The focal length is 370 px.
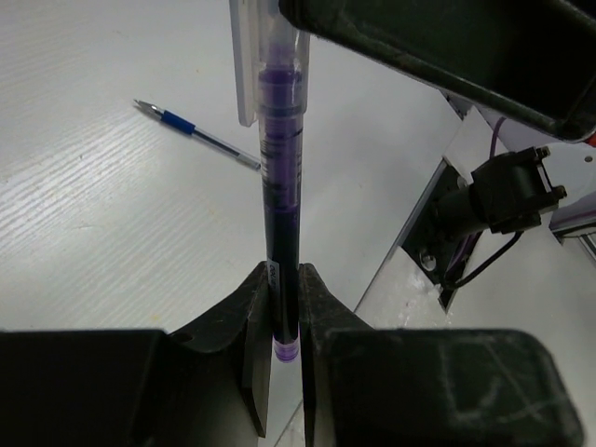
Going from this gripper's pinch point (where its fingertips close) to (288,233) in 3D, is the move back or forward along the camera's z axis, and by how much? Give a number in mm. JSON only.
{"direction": "back", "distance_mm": 47}

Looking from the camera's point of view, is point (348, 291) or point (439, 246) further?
point (439, 246)

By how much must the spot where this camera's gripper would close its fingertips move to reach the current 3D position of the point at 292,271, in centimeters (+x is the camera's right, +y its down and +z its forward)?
(0.3, -0.3, -3.8)

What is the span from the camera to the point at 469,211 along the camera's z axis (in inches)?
17.45

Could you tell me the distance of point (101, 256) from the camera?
10.44 inches

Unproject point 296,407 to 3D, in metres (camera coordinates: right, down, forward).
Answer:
(-0.004, 0.153, 0.310)

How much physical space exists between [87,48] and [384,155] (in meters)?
0.35

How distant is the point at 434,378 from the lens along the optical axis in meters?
0.03

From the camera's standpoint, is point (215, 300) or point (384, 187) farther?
point (384, 187)

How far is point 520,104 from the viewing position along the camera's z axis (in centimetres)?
9.1

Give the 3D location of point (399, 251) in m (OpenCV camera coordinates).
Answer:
(0.120, 0.028, 0.441)

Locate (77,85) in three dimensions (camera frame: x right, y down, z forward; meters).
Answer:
(-0.181, -0.116, 0.292)

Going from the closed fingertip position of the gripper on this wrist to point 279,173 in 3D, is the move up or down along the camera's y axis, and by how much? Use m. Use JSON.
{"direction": "up", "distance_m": 0.030}

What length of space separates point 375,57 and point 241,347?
0.07m

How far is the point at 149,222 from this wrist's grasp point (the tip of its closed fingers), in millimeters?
185

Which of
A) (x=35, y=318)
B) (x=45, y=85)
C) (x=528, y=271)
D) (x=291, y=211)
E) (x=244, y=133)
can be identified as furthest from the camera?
(x=528, y=271)

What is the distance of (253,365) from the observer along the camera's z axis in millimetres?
86

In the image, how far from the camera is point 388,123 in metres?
0.51

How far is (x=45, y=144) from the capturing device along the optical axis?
10.49 inches

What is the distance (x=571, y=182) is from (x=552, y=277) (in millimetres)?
371

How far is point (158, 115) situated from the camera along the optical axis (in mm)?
323

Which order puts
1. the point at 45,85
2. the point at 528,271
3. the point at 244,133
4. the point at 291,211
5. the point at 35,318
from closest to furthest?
the point at 291,211
the point at 35,318
the point at 45,85
the point at 244,133
the point at 528,271

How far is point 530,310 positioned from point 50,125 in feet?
2.19

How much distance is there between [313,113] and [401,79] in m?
0.22

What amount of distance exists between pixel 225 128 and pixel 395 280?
0.825ft

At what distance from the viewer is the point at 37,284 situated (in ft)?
0.79

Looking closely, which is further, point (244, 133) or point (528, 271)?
point (528, 271)
